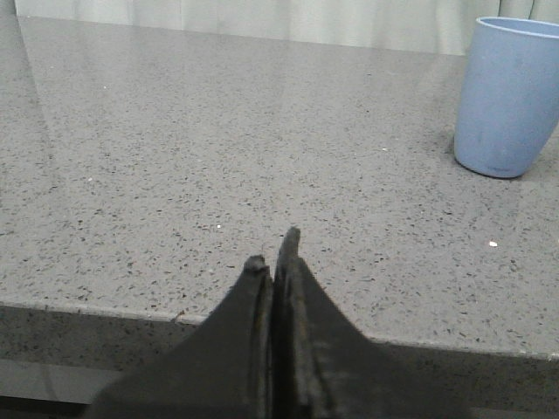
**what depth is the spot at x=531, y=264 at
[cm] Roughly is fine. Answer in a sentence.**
The spot at x=531, y=264 is at a depth of 24 centimeters.

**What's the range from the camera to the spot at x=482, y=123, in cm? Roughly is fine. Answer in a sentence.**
Along the camera's viewing axis, the spot at x=482, y=123 is 31 centimeters out.

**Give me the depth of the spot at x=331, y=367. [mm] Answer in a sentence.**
The depth of the spot at x=331, y=367 is 68 millimeters.

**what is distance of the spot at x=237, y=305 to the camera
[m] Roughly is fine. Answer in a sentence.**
The spot at x=237, y=305 lies at roughly 0.09 meters from the camera.

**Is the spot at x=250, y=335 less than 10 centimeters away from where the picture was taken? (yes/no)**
Yes

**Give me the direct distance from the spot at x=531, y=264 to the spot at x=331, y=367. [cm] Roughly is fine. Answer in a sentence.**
Measured point to point, the spot at x=531, y=264 and the spot at x=331, y=367 are 22 centimeters apart.

